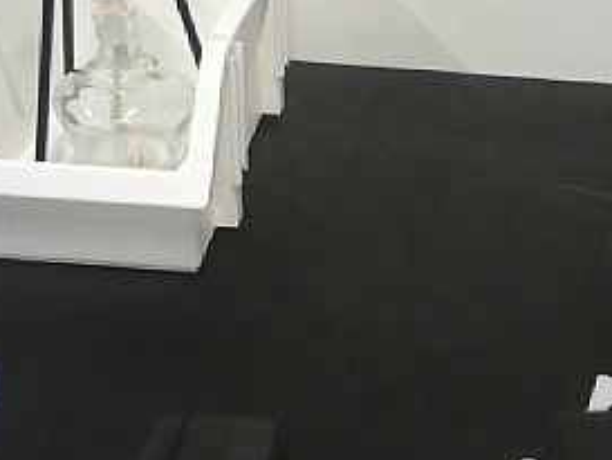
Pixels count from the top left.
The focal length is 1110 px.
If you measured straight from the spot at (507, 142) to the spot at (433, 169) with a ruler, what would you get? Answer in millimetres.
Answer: Around 61 mm.
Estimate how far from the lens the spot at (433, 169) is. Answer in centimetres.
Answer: Around 65.6 cm.
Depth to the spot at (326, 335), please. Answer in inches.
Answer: Around 20.6 in.
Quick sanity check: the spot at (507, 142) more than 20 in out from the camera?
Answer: Yep.
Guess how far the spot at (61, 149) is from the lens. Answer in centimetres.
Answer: Around 59.8 cm.
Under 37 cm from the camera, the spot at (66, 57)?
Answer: Nope.
